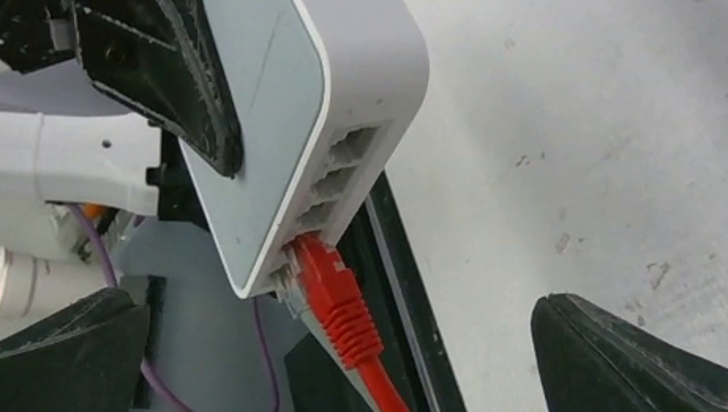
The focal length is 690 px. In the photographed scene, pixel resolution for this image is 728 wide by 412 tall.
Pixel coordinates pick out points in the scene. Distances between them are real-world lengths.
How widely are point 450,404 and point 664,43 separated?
0.801 ft

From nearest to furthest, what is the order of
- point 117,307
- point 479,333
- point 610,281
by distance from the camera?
point 117,307 < point 610,281 < point 479,333

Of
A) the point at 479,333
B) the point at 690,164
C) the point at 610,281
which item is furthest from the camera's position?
the point at 479,333

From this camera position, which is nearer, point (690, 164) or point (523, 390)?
point (690, 164)

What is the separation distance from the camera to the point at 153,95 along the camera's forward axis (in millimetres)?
209

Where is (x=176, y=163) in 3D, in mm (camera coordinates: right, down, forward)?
(-136, -31, 493)

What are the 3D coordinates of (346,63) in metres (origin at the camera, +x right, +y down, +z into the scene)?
(-0.003, -0.026, 0.124)

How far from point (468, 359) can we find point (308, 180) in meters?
0.31

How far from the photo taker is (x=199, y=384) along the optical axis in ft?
2.31

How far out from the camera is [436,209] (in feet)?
1.56

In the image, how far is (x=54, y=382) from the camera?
0.10 m

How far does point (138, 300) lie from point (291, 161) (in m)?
0.76

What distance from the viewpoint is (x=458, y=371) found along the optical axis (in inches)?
16.91

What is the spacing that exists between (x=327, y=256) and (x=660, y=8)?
28.5 centimetres

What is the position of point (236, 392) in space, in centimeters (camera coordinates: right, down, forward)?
(-12.1, 17.5, 64.0)

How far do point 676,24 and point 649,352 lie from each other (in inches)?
11.97

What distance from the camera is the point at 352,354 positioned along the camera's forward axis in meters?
0.16

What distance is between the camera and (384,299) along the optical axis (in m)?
0.50

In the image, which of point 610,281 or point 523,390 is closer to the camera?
point 610,281

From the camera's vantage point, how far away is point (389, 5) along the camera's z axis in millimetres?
133

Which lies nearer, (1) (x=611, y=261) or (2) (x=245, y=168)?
(2) (x=245, y=168)

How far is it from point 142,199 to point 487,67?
0.852ft

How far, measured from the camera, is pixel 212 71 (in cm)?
17.1
